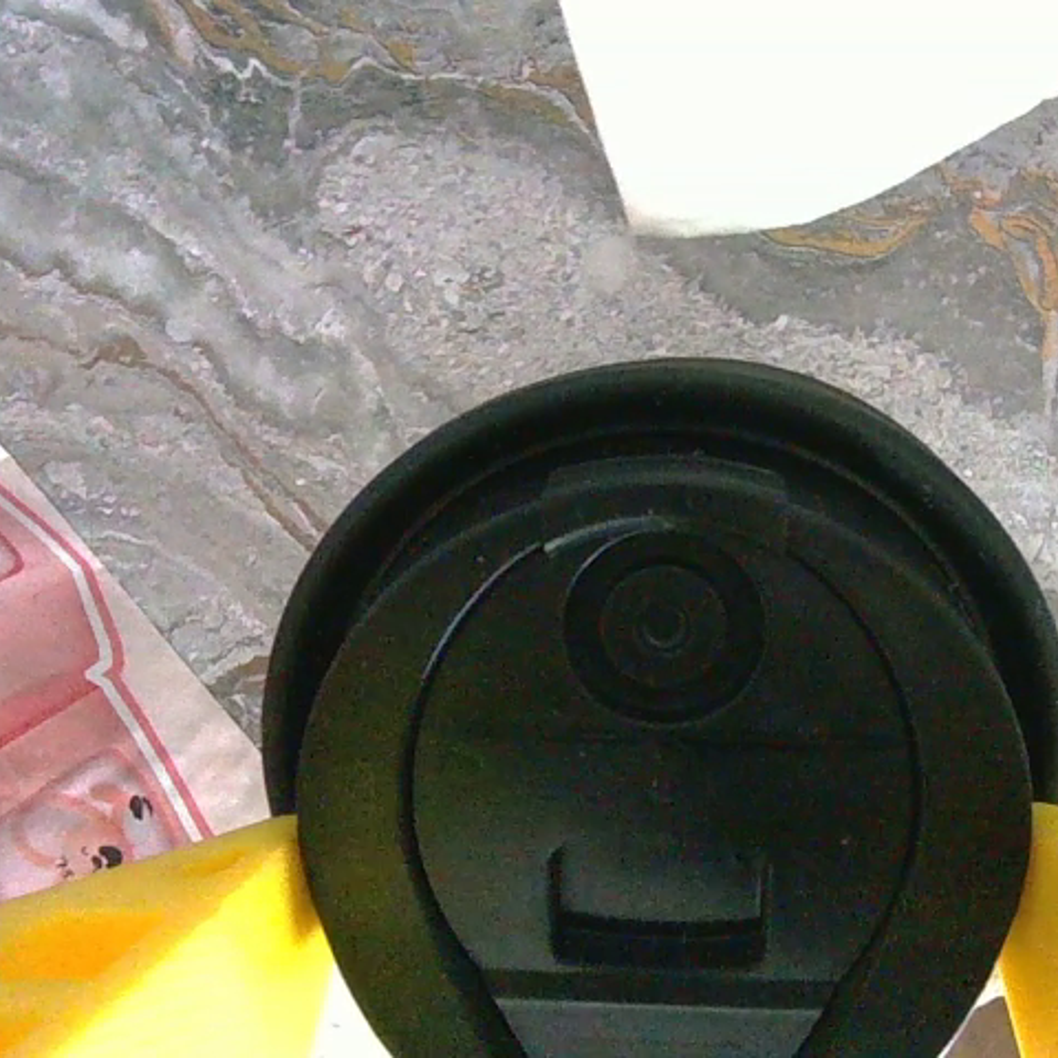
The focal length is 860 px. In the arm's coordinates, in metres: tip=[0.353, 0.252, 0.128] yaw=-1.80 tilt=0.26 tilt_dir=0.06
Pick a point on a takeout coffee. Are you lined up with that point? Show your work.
Takeout coffee: at (662, 704)
Going straight down, the gripper lands at: (662, 855)
Offset right in the image ≈ 0.001 m
Offset up in the image ≈ 0.021 m
Image right, in the arm's axes = (cos(yaw), sin(yaw)) = (cos(-1.80), sin(-1.80)) = (-0.227, -0.974)
Image up, in the arm's axes = (-sin(yaw), cos(yaw)) = (0.974, -0.227)
Move = offset right * image right + offset up * image up = 0.001 * (-0.227, -0.974) + 0.021 * (0.974, -0.227) = (0.020, -0.006) m
Goal = tip + move = (0.353, 0.252) + (0.020, -0.006) = (0.373, 0.246) m
Length of the move = sqrt(0.020^2 + (-0.006)^2) = 0.021 m
Lined up (within 0.02 m)? 0.021 >= 0.02, so no
